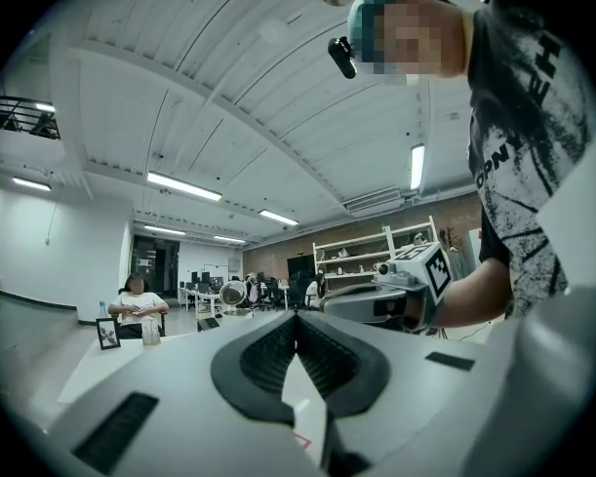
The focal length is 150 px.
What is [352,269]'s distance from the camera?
3.795m

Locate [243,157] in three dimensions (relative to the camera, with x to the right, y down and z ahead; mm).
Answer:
(-842, -1260, 2048)

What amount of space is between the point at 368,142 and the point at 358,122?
43.7 cm

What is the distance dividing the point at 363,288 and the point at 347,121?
2.147m

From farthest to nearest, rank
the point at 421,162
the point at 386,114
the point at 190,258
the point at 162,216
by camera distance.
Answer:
the point at 190,258 → the point at 162,216 → the point at 421,162 → the point at 386,114

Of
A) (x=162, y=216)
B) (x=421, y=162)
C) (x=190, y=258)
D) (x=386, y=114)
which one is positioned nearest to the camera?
(x=386, y=114)

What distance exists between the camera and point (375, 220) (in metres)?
3.804

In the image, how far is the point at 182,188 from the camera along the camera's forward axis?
186.3 cm

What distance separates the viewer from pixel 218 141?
66.01 inches

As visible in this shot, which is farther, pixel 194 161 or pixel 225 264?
pixel 225 264

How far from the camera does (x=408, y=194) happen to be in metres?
3.033

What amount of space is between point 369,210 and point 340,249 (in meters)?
1.325

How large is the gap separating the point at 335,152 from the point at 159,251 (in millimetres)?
6236

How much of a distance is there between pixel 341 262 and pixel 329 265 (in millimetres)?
384

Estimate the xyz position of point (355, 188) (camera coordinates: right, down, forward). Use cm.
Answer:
(130.1, -112.9, 313.6)

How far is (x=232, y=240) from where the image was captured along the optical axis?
16.308ft

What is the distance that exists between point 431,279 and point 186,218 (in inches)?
197.33

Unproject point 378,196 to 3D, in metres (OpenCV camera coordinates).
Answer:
(1.920, -1.001, 3.196)

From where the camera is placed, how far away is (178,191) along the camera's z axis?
91.83 inches

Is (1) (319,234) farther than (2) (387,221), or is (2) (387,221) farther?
(1) (319,234)

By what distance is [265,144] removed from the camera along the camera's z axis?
1642mm

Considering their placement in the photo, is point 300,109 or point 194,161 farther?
point 194,161

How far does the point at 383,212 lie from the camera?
369.8 centimetres
